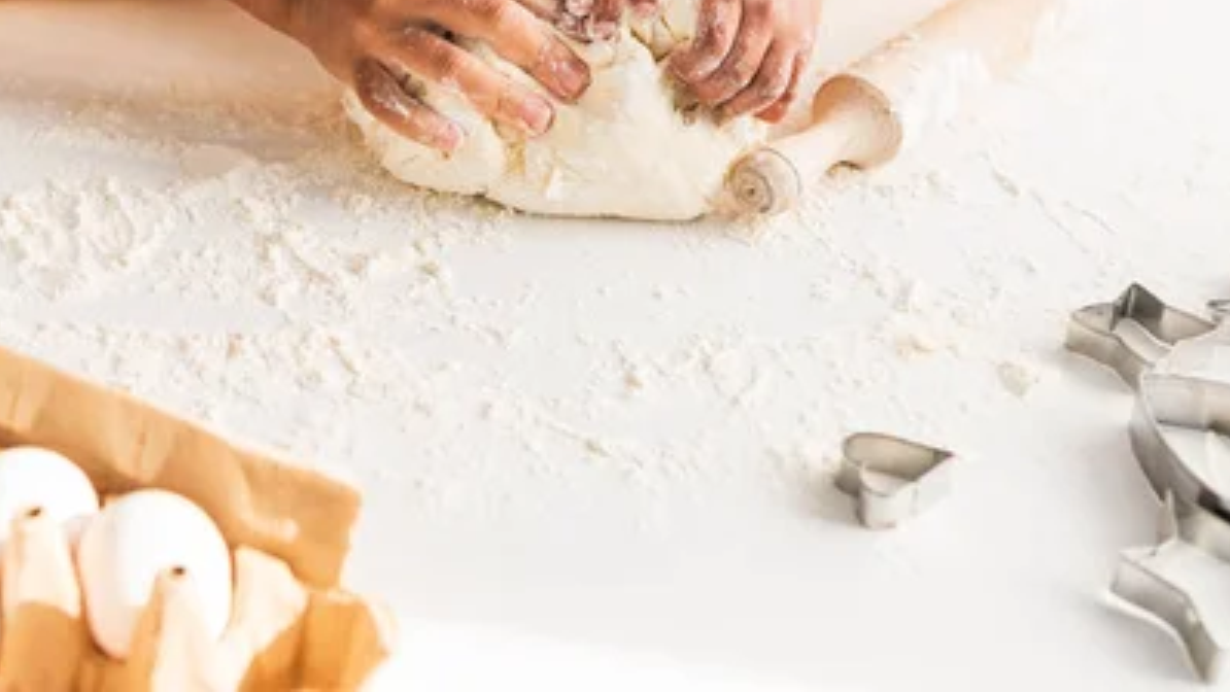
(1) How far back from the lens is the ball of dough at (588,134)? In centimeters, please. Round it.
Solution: I'd say 131 cm.
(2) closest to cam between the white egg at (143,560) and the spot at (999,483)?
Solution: The white egg at (143,560) is the nearer one.
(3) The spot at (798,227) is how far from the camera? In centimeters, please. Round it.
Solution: Estimated at 131 cm.
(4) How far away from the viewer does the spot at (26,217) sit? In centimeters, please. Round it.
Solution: 129 cm from the camera.
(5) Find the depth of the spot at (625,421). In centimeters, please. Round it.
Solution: Around 117 cm.
